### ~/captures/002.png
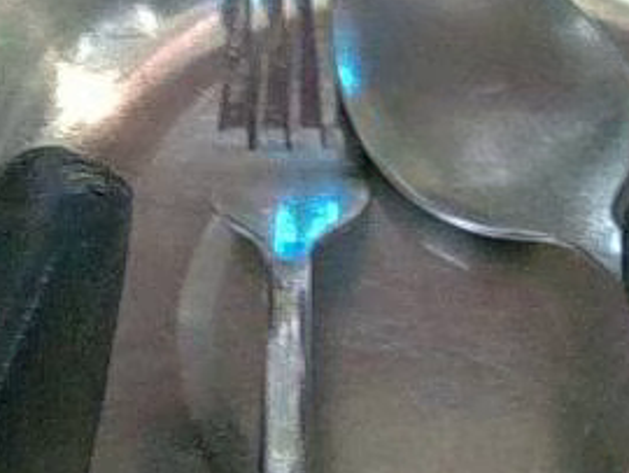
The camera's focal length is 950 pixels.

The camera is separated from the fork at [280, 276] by 13.5cm.
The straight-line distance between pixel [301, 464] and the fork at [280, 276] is 2.8cm.
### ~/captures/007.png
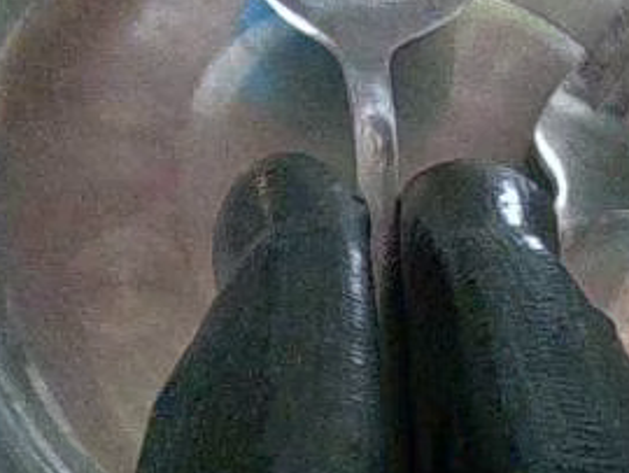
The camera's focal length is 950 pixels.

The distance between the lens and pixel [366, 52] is 13.0cm.
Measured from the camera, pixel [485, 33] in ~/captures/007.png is 15.1cm away.
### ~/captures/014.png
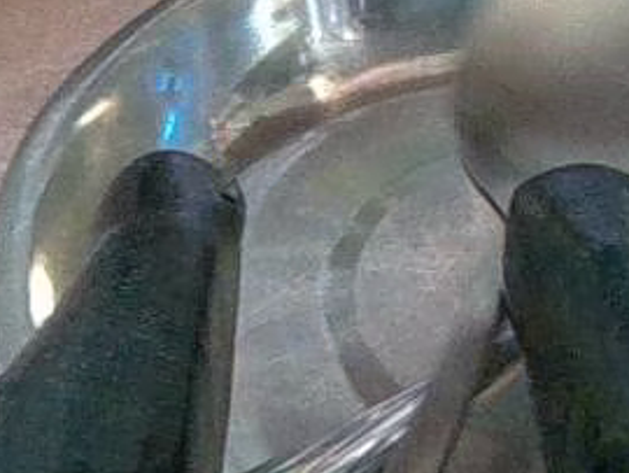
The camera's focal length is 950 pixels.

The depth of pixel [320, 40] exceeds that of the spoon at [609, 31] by 3.8cm.
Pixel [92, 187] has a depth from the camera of 14.9cm.
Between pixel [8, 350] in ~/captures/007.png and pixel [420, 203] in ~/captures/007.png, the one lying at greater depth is pixel [8, 350] in ~/captures/007.png.
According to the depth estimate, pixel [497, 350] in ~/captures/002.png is 13.3cm from the camera.
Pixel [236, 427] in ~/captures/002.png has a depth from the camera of 12.7cm.
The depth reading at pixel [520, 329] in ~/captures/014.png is 9.1cm.
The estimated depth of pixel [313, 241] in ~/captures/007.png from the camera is 8.0cm.
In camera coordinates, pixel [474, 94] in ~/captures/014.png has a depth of 16.2cm.
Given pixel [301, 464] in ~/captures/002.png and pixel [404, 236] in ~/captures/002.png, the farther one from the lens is pixel [404, 236] in ~/captures/002.png.
